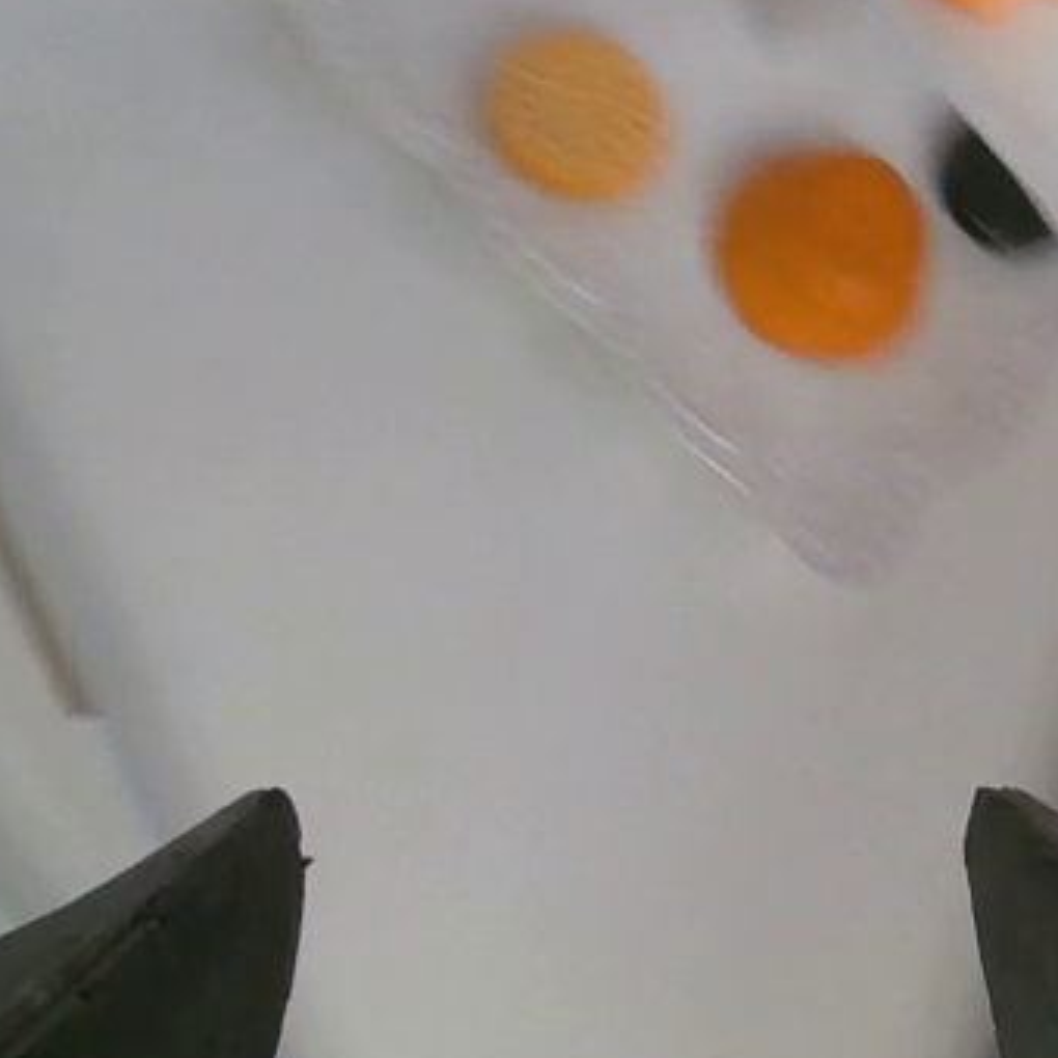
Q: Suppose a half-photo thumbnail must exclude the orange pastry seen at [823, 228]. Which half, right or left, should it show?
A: left
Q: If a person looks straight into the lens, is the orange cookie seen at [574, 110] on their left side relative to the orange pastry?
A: no
